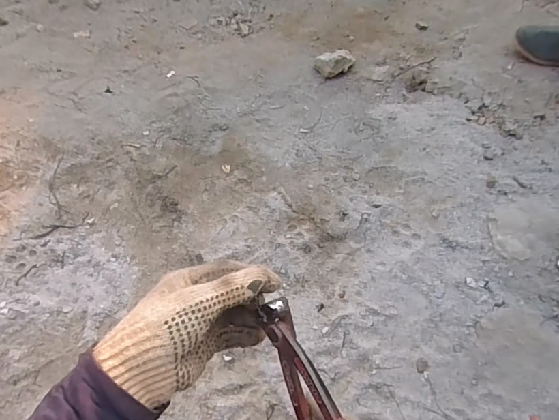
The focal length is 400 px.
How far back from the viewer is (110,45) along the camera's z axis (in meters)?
1.206

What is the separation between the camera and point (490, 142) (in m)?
0.912

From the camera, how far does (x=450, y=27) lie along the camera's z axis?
119.1 cm

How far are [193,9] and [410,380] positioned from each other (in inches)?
50.58

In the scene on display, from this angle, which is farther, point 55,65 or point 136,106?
point 55,65

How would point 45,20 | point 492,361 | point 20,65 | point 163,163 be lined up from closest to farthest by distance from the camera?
point 492,361 < point 163,163 < point 20,65 < point 45,20

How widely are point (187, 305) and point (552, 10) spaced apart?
1486 millimetres

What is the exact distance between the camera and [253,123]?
1002 millimetres

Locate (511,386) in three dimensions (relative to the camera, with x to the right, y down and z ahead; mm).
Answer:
(367, 279, 630)

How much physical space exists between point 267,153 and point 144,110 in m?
0.344

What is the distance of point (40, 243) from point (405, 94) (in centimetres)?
91.9

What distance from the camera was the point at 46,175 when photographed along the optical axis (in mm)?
899

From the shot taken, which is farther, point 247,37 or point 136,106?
point 247,37

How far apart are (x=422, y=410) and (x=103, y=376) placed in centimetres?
54.3

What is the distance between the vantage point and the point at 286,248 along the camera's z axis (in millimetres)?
789

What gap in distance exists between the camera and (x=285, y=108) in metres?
1.030

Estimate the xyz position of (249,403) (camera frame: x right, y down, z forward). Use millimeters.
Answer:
(-48, 313, 645)

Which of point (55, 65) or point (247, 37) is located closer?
point (55, 65)

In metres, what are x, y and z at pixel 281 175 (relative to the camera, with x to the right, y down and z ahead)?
(0.004, -0.078, 0.902)

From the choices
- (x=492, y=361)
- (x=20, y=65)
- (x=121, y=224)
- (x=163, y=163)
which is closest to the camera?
(x=492, y=361)

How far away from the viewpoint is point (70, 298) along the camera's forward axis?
0.747m

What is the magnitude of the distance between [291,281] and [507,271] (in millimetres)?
390

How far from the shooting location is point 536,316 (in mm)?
681
